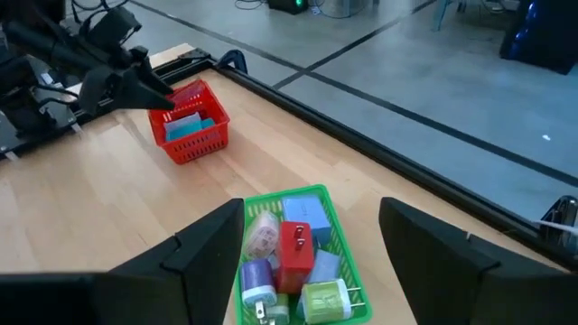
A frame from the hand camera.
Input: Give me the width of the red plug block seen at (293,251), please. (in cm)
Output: Around 3.0 cm, I'd say.
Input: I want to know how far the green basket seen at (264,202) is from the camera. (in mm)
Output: It's 338 mm away.
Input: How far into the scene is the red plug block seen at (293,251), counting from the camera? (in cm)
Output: Approximately 25.5 cm.
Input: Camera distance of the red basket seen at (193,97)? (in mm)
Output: It's roughly 545 mm from the lens.
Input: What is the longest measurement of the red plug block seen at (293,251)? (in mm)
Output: I'd guess 67 mm.
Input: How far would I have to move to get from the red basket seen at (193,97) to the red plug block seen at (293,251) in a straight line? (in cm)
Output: Around 39.3 cm, point to point.
